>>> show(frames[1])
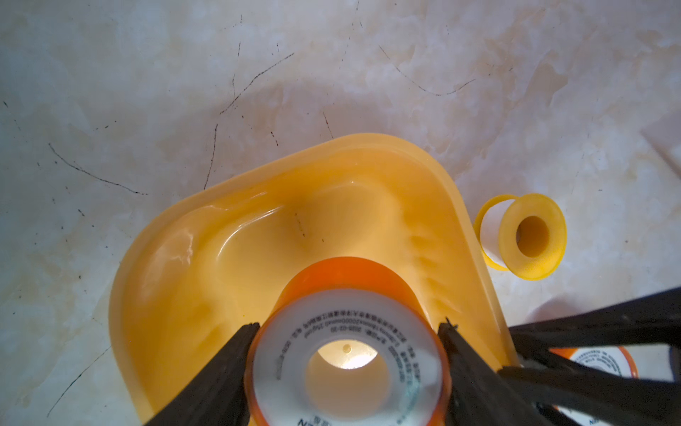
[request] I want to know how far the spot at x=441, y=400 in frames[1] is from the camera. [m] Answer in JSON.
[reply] {"value_m": 0.075}
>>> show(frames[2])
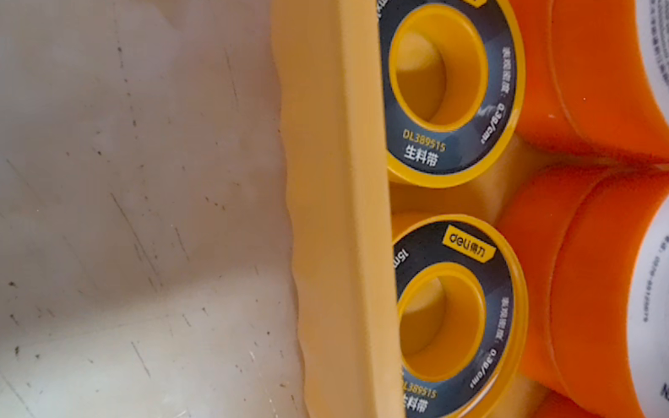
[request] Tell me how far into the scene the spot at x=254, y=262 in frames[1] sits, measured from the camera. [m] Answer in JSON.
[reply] {"value_m": 0.157}
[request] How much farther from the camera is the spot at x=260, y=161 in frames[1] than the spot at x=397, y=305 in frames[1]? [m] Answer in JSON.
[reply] {"value_m": 0.090}
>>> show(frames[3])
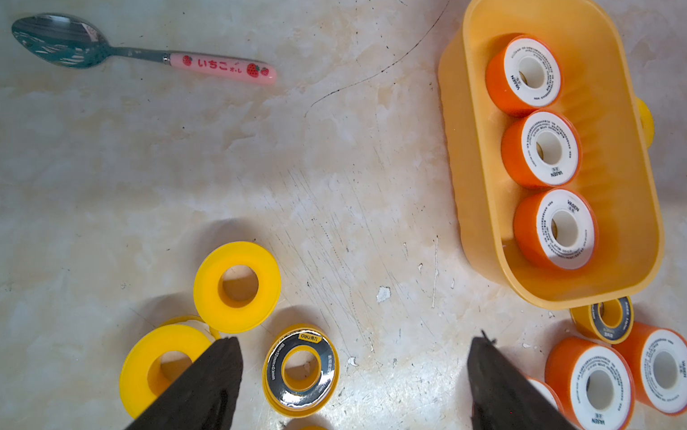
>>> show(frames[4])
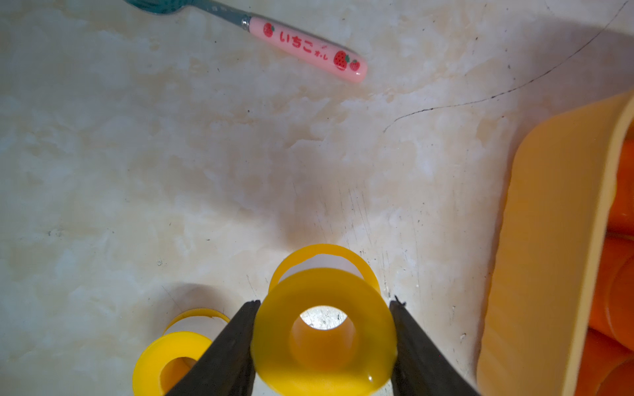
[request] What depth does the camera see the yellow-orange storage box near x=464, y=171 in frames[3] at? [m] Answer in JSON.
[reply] {"value_m": 0.248}
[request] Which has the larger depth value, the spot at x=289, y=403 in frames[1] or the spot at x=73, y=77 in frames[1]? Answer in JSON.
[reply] {"value": "spot at x=73, y=77 in frames[1]"}
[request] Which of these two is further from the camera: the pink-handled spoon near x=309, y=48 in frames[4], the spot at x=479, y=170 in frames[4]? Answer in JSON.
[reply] {"value": "spot at x=479, y=170 in frames[4]"}
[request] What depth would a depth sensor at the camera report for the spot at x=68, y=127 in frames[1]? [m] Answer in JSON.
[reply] {"value_m": 0.145}
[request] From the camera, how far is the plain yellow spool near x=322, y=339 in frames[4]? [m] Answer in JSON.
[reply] {"value_m": 0.093}
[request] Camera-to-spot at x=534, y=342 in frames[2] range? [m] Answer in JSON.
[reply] {"value_m": 0.157}
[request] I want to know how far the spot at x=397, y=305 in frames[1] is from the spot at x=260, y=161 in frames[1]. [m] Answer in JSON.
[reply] {"value_m": 0.128}
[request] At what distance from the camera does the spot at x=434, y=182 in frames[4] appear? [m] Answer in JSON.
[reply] {"value_m": 0.162}
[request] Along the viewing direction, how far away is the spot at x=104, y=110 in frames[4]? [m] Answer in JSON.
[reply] {"value_m": 0.143}
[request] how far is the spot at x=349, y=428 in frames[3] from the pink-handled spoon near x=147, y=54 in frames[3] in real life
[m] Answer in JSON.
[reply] {"value_m": 0.313}
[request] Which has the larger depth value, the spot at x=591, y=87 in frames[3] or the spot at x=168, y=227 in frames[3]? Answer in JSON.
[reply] {"value": "spot at x=591, y=87 in frames[3]"}
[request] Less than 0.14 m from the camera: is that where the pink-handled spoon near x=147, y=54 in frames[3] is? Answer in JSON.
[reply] {"value": false}
